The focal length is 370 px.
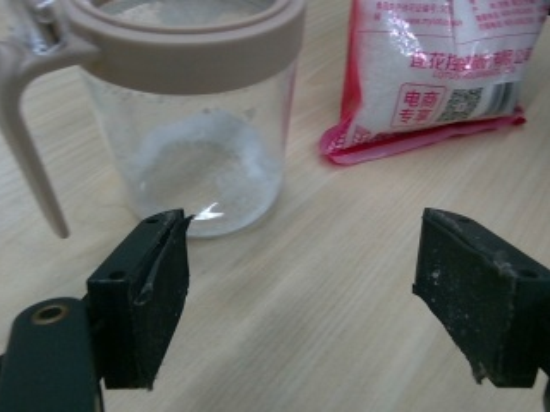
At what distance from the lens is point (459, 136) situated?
0.23 meters

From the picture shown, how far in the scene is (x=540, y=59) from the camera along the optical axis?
308 mm

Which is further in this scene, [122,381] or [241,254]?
[241,254]

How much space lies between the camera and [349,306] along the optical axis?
0.15m

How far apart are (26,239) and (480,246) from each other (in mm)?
172

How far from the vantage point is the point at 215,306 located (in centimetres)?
14.6

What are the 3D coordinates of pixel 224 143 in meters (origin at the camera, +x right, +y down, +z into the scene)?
(-0.017, -0.021, 0.128)

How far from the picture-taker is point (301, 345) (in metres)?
0.14

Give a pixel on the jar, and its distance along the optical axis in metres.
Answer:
(193, 129), 0.120 metres

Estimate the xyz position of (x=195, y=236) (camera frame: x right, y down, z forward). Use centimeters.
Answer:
(-3.5, 1.3, 16.4)

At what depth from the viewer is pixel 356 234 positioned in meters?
0.17

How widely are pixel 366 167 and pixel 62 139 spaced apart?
0.547 ft

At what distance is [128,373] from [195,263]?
88 millimetres

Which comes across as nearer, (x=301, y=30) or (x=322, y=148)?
(x=301, y=30)

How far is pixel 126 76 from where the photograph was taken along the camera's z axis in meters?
0.10

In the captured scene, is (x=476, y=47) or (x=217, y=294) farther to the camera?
(x=476, y=47)

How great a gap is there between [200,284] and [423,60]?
0.16 metres

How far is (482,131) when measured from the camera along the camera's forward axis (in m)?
0.23
